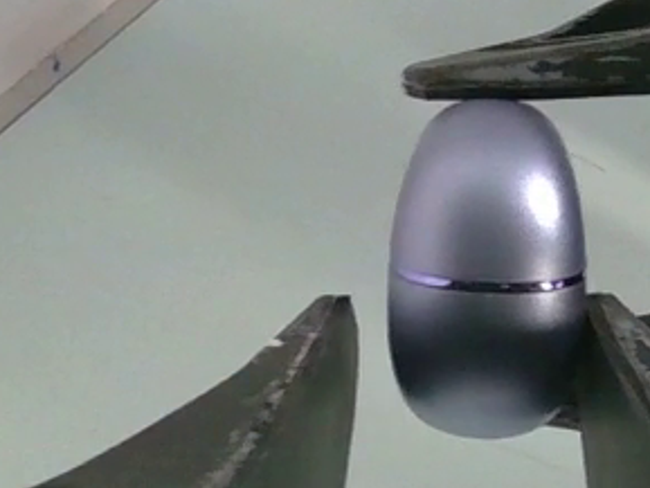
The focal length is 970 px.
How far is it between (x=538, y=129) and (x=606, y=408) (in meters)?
0.053

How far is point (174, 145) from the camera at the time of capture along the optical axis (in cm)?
63.5

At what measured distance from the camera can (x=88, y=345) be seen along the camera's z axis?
56.6cm

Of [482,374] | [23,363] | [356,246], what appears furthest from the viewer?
[356,246]

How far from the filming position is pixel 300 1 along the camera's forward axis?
0.700 m

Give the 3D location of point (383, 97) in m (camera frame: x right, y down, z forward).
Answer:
(0.041, -0.100, 0.656)

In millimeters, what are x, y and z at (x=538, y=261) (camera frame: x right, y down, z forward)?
(29, 2, 127)

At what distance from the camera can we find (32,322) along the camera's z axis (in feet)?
1.883

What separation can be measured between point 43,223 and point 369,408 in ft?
0.738

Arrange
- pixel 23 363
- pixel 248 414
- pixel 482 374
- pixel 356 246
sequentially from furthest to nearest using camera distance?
pixel 356 246 > pixel 23 363 > pixel 482 374 > pixel 248 414

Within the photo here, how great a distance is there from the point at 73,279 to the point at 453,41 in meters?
0.302

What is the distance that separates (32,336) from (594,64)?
47.8 centimetres

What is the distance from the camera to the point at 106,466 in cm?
8.9

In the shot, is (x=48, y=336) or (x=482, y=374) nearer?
(x=482, y=374)

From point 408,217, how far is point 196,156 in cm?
50.9

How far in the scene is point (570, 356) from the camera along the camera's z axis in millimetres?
132

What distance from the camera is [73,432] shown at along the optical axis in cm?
54.1

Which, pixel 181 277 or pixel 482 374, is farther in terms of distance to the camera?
pixel 181 277

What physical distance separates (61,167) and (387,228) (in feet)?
0.673

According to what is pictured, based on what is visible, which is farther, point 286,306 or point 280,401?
point 286,306

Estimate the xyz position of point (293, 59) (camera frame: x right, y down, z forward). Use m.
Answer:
(-0.019, -0.127, 0.672)

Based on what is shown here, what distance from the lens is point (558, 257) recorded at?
128mm

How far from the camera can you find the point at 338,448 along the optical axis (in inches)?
5.19
